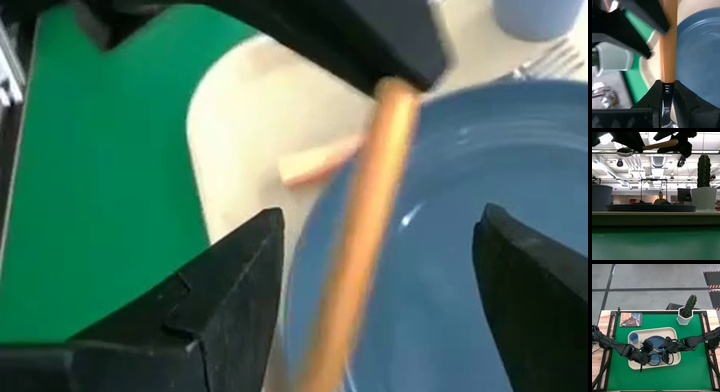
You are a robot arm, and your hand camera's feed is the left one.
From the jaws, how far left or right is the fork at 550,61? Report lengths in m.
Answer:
Right 0.127m.
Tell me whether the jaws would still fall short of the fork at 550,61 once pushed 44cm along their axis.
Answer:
No.
